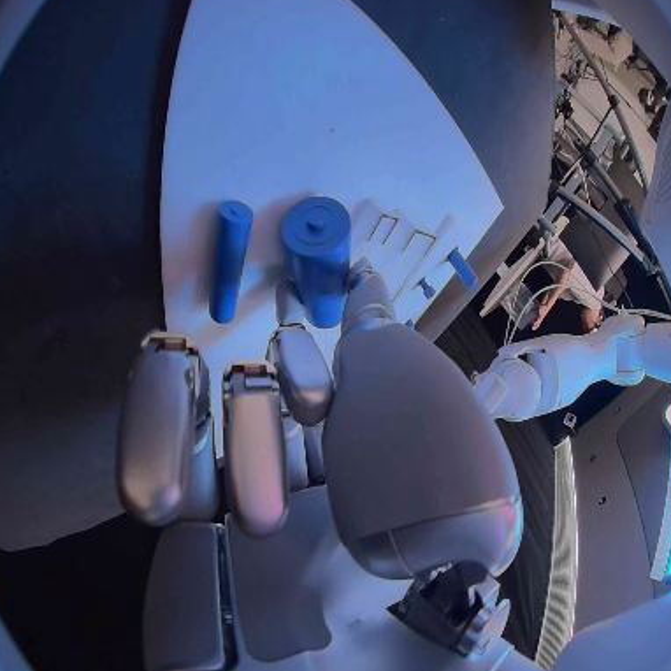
The short blue cylinder seen at <315, 257> has a depth from the camera of 10 centimeters.
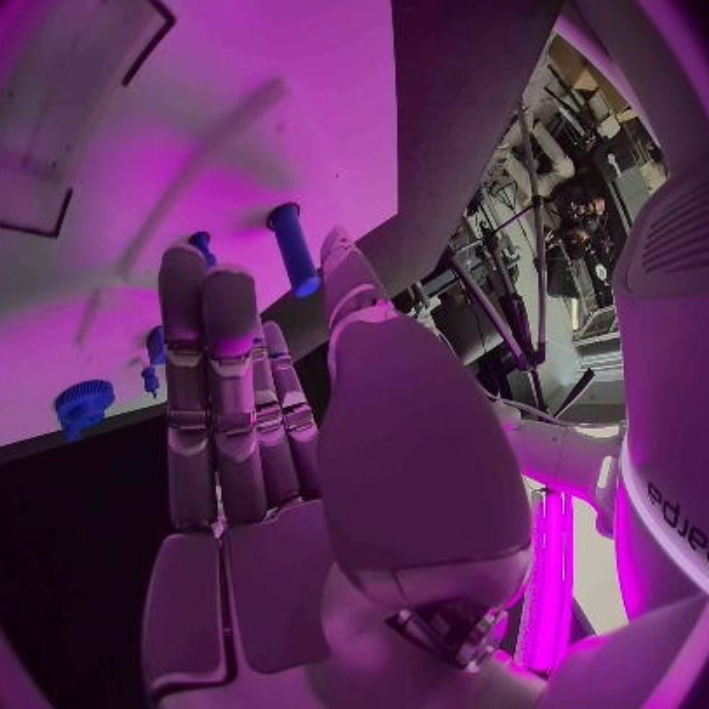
The blue peg seen at <295, 251> has a depth from the camera of 12 centimeters.
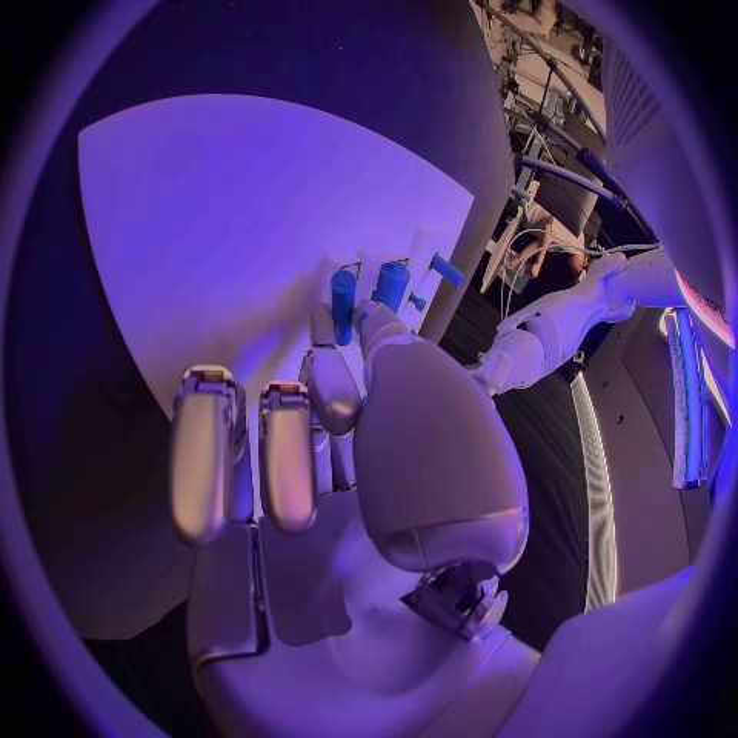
Pixel <203, 337> has a depth from the camera of 8 centimeters.
